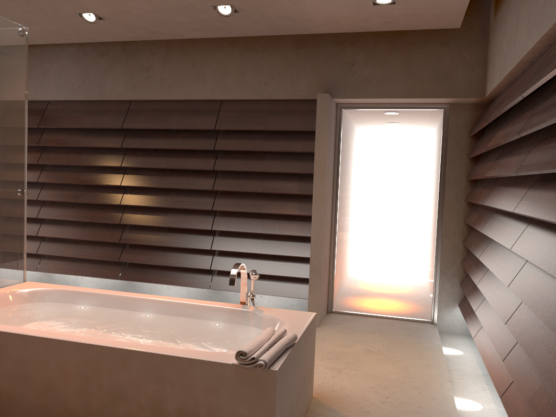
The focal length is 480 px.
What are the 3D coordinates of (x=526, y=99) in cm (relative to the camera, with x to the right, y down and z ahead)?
(150, -66, 289)

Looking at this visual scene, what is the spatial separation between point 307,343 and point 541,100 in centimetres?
169

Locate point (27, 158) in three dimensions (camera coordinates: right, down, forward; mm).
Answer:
(-2633, -529, 5071)

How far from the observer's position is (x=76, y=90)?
4943mm

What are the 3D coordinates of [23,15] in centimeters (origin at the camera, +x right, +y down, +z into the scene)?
(-205, -155, 388)

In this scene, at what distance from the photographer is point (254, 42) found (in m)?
4.44

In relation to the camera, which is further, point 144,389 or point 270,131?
point 270,131

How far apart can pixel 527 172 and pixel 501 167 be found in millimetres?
743

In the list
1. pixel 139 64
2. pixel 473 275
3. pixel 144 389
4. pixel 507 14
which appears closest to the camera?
pixel 144 389

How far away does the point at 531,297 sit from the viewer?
2044 millimetres

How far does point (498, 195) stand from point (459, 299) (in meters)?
1.65

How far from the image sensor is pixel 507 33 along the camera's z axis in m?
3.18

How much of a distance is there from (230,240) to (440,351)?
2.06m

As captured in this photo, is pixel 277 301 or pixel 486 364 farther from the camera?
pixel 277 301

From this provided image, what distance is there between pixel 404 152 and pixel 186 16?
222 cm

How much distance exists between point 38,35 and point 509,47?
3962mm

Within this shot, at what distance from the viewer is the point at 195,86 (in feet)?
15.1

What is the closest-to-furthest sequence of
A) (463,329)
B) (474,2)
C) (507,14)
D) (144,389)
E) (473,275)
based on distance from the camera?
(144,389) < (507,14) < (473,275) < (474,2) < (463,329)

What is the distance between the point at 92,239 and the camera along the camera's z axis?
4888 millimetres

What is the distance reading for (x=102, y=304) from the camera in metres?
3.03

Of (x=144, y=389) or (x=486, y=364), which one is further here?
(x=486, y=364)

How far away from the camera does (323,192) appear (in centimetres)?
409

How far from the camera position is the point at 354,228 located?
15.0 feet
